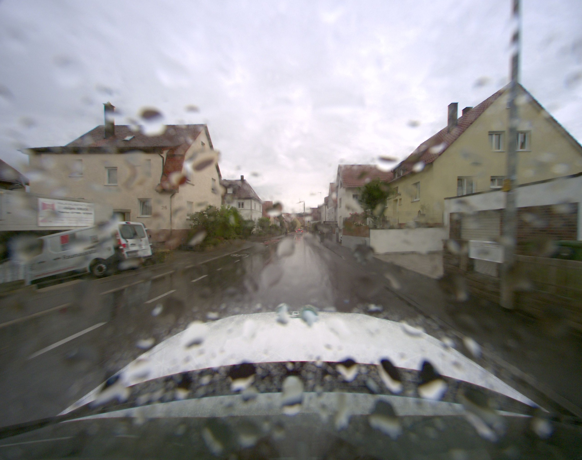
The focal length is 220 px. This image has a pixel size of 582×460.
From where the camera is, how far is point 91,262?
25.8 feet

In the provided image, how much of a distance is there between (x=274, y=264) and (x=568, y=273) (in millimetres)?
8403

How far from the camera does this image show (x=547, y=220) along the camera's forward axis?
23.0 feet

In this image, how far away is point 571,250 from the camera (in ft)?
17.6

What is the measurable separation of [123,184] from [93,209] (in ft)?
22.2

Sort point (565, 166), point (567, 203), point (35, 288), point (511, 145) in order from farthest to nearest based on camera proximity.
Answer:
point (565, 166)
point (567, 203)
point (35, 288)
point (511, 145)

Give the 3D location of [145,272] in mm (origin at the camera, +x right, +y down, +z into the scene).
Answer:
(-5545, 1612, 8055)

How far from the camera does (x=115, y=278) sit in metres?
7.15

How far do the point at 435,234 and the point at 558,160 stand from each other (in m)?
9.84

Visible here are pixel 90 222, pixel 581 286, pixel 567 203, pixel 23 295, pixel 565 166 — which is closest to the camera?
pixel 581 286

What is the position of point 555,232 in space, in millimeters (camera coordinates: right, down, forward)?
(8140, 106, 6801)

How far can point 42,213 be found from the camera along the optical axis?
310 inches

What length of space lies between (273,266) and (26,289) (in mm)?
6900

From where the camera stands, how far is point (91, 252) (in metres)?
7.86

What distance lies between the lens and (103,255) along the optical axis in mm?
7864

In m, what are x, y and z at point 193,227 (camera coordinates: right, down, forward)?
(-7.63, -0.11, 16.34)

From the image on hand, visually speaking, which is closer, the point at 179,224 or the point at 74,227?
the point at 74,227

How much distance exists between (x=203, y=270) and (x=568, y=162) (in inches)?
969

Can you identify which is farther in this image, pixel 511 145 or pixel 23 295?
pixel 23 295

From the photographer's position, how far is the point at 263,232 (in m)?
37.9

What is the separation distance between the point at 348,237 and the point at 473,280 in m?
12.4

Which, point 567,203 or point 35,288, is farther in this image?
point 567,203

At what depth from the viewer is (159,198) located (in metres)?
15.3
